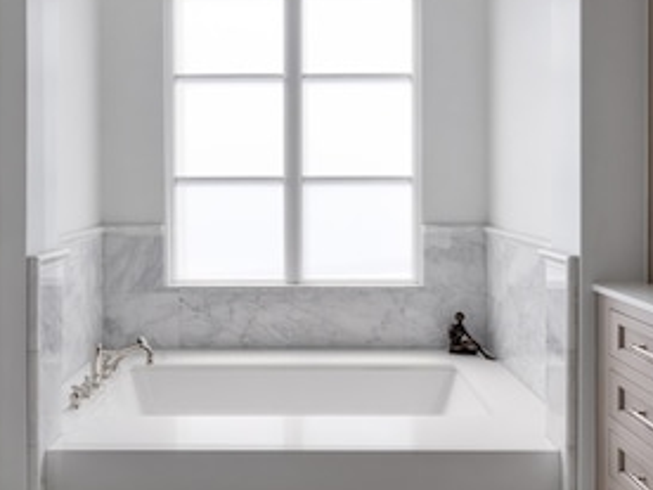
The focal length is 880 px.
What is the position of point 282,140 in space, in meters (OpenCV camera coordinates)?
(-0.21, -0.50, 4.11)

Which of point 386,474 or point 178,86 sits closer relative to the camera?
point 386,474

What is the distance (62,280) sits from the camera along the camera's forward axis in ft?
9.90

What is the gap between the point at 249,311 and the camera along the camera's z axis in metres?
4.06

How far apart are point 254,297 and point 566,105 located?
1.84m

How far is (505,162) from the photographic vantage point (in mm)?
3727

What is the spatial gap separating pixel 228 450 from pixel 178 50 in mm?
2020

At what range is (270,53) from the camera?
406cm

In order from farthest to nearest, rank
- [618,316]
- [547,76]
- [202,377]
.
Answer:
[202,377], [547,76], [618,316]

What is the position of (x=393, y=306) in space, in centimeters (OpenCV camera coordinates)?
(31, 28, 407)

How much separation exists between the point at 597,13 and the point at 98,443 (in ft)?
6.73

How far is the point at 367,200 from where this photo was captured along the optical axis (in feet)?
13.6

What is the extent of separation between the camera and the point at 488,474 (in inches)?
112

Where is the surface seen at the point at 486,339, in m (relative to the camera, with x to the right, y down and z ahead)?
(0.72, 0.42, 4.04)

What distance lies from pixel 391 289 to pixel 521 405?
3.30 feet

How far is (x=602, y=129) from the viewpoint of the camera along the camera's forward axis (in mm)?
2639

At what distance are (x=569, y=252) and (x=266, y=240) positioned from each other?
5.66 feet

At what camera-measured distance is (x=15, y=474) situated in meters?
2.71

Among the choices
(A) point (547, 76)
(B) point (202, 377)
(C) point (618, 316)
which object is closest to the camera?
(C) point (618, 316)

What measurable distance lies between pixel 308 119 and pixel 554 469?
198cm

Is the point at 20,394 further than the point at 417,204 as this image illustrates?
No

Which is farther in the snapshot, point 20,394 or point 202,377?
point 202,377

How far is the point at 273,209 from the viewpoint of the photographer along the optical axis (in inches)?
163
